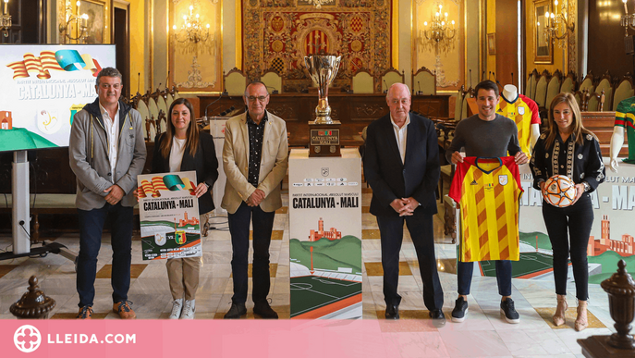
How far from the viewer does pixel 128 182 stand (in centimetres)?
338

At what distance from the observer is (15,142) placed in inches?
167

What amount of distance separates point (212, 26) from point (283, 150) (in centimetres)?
1045

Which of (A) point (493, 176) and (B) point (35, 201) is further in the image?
(B) point (35, 201)

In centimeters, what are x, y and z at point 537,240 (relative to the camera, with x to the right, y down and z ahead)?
(146, 41, 390)

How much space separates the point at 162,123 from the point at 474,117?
4644 mm

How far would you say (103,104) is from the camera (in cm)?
339

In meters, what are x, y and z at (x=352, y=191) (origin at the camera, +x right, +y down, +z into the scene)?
(0.20, 0.07, 3.32)

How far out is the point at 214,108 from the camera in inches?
420

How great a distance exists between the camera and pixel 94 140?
3336mm

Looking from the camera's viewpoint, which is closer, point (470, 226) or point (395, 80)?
point (470, 226)

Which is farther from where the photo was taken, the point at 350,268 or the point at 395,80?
the point at 395,80

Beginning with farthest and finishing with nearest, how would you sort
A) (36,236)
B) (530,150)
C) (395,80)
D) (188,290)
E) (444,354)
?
(395,80) > (36,236) > (530,150) > (188,290) > (444,354)

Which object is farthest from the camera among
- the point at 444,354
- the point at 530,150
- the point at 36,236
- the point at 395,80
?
the point at 395,80

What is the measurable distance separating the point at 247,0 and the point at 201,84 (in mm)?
2149

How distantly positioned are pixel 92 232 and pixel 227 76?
29.2ft

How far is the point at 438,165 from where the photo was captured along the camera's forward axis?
3350 mm

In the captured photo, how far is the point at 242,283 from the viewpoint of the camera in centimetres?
350

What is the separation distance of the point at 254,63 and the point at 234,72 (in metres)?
1.47

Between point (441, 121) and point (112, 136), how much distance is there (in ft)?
19.0

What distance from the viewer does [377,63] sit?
43.9 ft

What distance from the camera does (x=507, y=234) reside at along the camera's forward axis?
349 centimetres

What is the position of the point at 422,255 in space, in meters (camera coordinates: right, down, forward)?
(0.61, 0.44, 3.42)
